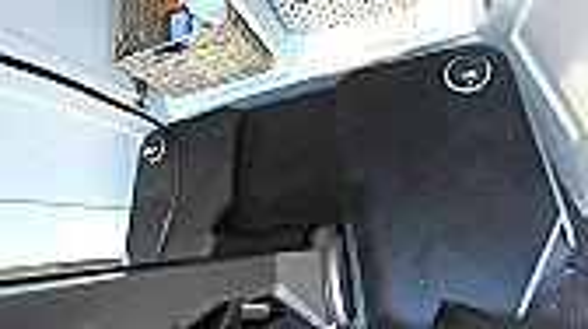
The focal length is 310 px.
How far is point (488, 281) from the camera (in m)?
0.335
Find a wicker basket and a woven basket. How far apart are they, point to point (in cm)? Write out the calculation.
Wicker basket: pixel (222, 57), depth: about 67.8 cm
Woven basket: pixel (306, 15), depth: about 67.5 cm
Gap across the image: about 20.8 cm
Depth gap = 67.8 - 67.5 = 0.3 cm
Distance = sqrt(gap across the image^2 + depth gap^2) = sqrt(20.8^2 + 0.3^2) = 20.8 cm
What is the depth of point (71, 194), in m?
0.595
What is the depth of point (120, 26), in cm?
70.7
